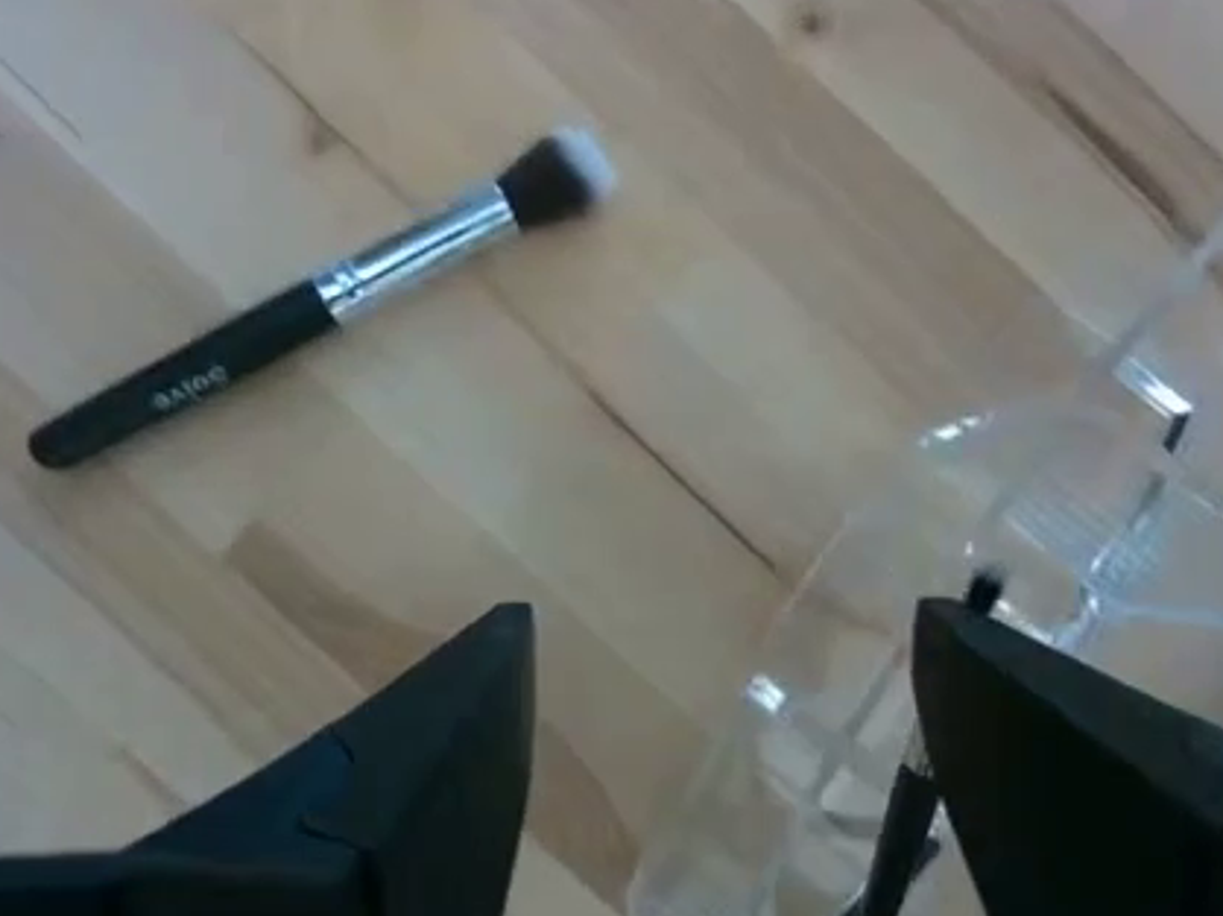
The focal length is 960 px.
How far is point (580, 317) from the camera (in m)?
0.223
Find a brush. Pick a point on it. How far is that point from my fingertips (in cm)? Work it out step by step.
Where the fingertips would meet: at (746, 651), depth ≈ 10.9 cm
Brush: at (557, 182), depth ≈ 21.3 cm
Forward = object depth - fingertip depth = 21.3 - 10.9 = 10.4 cm
Right of the fingertips ≈ -3.2 cm
Down from the fingertips ≈ -8.7 cm
Total distance = √(forward² + right² + down²) = √(10.4² + (-3.2)² + (-8.7)²) = 13.9 cm
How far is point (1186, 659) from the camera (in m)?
0.233
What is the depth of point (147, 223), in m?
0.215
